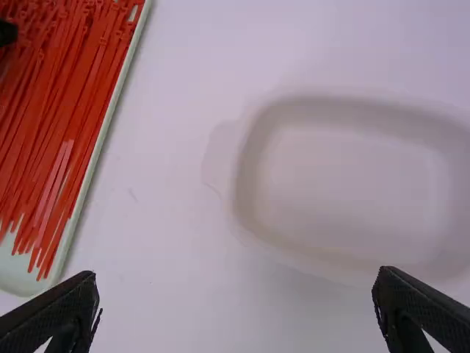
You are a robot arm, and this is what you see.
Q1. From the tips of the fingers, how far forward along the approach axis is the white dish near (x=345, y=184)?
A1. 0.156 m

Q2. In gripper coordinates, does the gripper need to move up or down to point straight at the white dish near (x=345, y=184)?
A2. down

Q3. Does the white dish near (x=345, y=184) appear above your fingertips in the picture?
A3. yes

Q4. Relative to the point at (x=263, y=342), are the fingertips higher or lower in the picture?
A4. higher

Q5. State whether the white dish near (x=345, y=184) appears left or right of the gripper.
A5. right

